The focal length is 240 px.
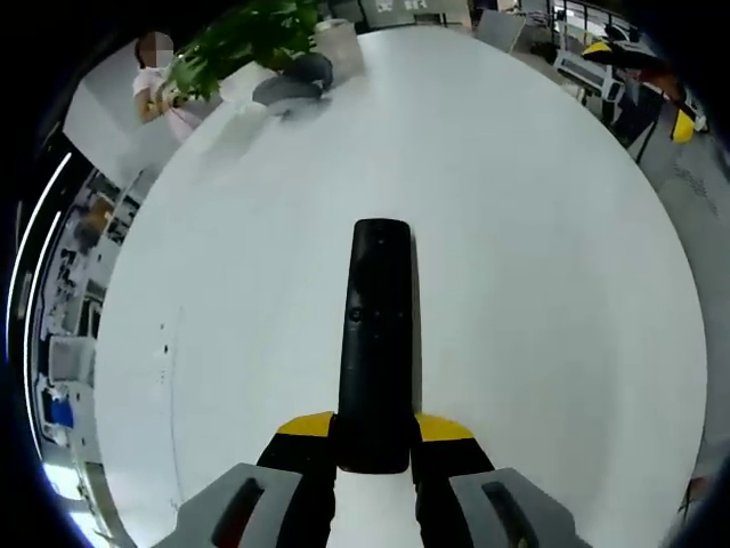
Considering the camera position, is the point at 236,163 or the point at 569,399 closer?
the point at 569,399

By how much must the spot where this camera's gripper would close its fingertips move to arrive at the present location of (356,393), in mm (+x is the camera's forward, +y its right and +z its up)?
(-14, -7, 1)

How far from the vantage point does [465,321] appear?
13.8 cm

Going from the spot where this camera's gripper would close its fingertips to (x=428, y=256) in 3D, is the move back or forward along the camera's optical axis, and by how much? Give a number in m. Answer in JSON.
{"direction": "forward", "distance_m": 0.034}

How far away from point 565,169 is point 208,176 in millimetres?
503

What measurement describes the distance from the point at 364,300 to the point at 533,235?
130mm

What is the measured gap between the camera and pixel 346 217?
0.187m

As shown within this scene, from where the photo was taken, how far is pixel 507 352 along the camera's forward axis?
12.6 cm

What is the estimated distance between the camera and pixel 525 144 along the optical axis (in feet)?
0.580

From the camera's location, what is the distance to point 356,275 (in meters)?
0.134

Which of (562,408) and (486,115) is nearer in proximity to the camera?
(562,408)

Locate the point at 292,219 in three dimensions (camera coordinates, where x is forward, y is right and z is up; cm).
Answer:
(20.1, -7.6, 6.5)

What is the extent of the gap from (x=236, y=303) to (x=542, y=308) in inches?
9.26

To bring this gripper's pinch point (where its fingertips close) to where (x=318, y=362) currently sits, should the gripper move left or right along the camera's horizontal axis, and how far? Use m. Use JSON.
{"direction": "left", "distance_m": 0.036}

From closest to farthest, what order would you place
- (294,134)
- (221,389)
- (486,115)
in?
(221,389)
(486,115)
(294,134)

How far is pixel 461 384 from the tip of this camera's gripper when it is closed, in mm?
51

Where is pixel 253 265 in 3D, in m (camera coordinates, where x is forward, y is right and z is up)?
(0.194, -0.110, 0.024)

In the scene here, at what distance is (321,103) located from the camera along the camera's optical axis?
0.966ft

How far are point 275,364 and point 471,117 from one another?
31.3 cm

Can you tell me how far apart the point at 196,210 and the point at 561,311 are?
1.431ft

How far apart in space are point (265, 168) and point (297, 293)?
19.3cm

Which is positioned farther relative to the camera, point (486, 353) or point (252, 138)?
point (252, 138)

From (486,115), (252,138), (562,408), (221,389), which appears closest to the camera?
(562,408)

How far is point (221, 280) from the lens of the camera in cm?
20.0

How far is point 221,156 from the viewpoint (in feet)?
1.048

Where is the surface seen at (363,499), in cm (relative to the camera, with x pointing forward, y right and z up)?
(11.2, -0.9, -13.2)

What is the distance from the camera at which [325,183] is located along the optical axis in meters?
0.208
